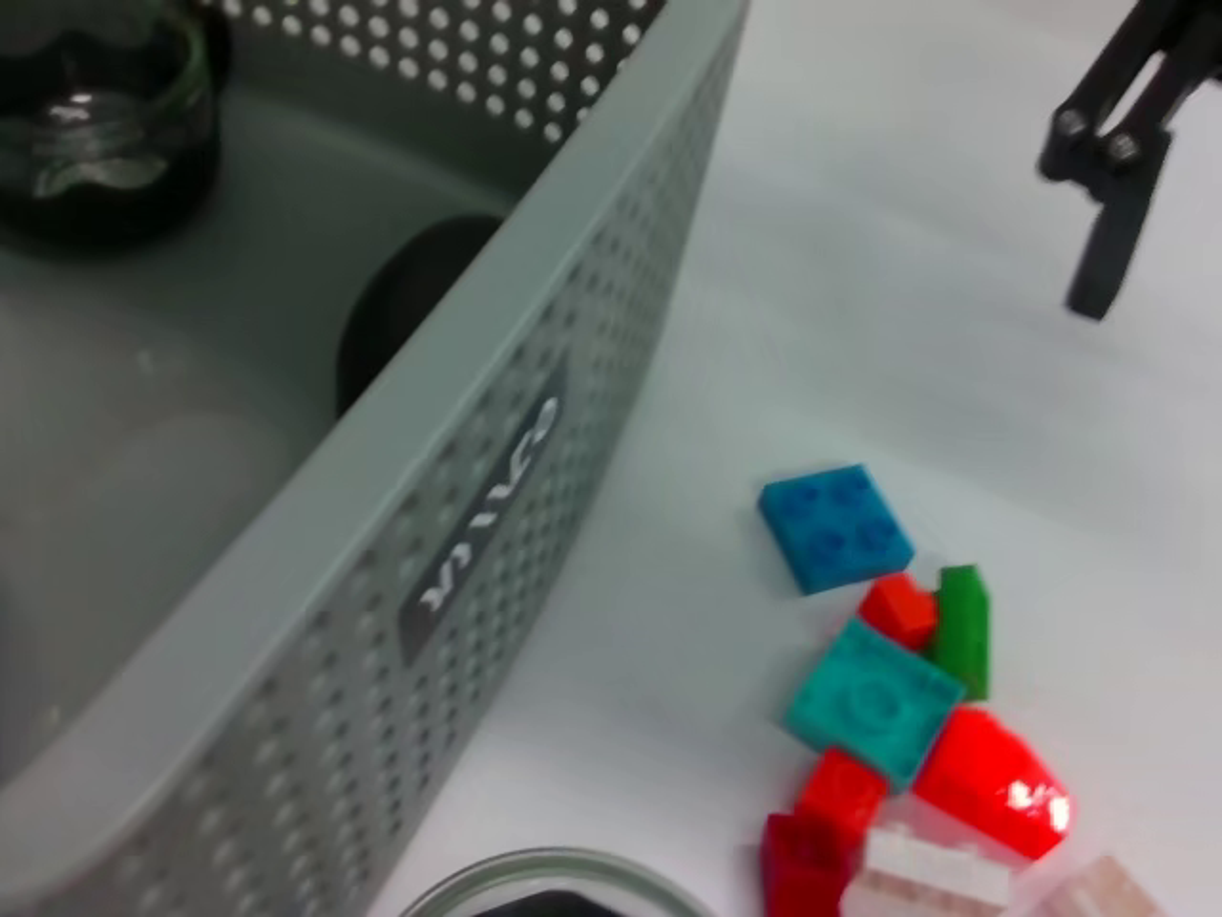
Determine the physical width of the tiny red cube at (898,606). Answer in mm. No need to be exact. 18
